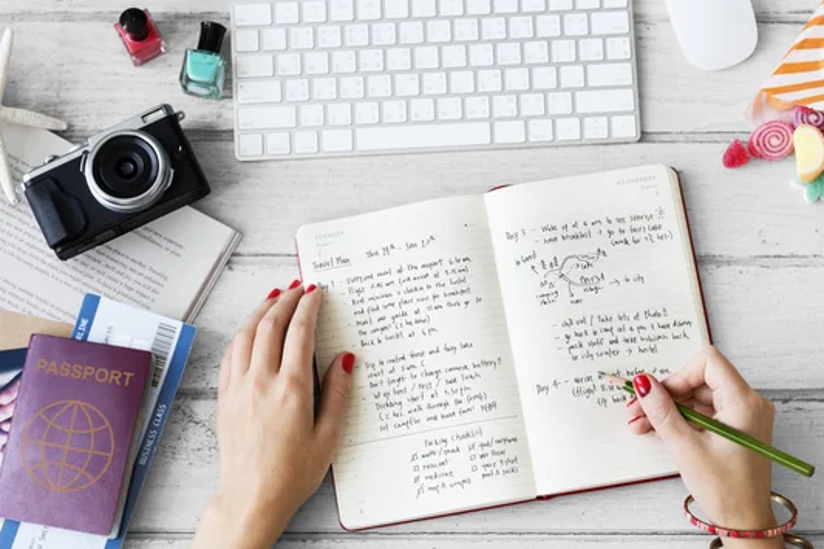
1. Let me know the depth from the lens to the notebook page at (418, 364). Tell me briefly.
92.0 centimetres or so.
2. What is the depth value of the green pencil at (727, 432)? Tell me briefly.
Around 84.9 centimetres.
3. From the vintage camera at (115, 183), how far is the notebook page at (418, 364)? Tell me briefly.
Straight line: 23.7 centimetres.
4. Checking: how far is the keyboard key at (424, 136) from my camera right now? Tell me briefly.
Its depth is about 94.2 centimetres.
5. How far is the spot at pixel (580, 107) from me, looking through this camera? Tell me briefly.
It's about 94.3 centimetres away.
